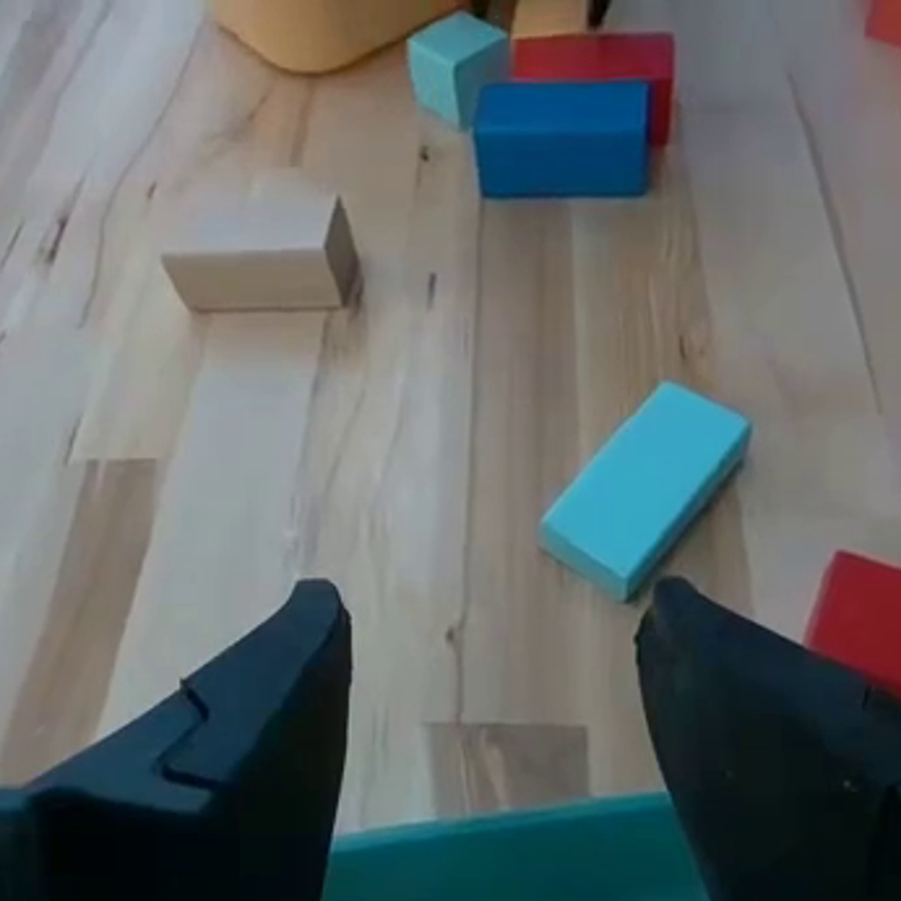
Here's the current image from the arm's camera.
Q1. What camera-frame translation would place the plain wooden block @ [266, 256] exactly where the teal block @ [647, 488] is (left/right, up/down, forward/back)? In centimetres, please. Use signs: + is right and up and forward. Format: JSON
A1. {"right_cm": 11.2, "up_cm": -7.7, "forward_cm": -5.8}

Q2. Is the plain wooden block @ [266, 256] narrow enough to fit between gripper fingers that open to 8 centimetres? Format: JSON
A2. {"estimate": true}

